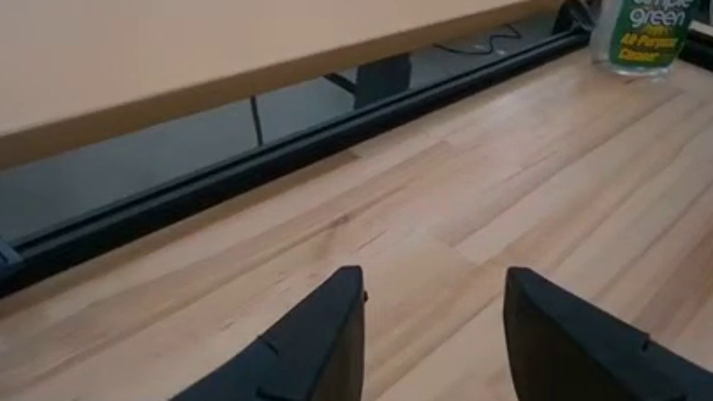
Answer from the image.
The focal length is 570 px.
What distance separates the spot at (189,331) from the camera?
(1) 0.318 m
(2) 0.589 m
(1) 0.318 m
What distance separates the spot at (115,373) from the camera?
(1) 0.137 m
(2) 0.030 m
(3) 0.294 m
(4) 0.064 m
(3) 0.294 m
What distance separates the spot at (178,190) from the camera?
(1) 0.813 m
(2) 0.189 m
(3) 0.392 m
(3) 0.392 m
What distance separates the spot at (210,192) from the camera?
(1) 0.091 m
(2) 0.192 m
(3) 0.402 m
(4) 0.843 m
(3) 0.402 m
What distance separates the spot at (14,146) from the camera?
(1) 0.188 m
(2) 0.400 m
(2) 0.400 m
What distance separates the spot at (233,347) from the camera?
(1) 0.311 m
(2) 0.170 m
(1) 0.311 m
